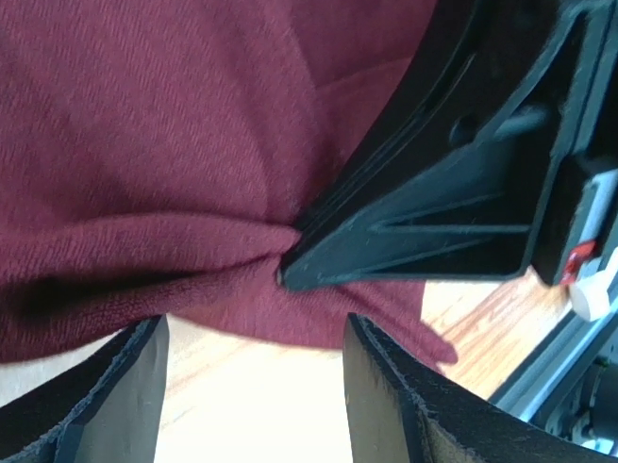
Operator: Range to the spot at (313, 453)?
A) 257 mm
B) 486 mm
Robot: A
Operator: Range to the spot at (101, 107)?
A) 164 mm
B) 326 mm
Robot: A
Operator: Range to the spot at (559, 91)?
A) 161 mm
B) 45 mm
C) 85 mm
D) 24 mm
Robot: A
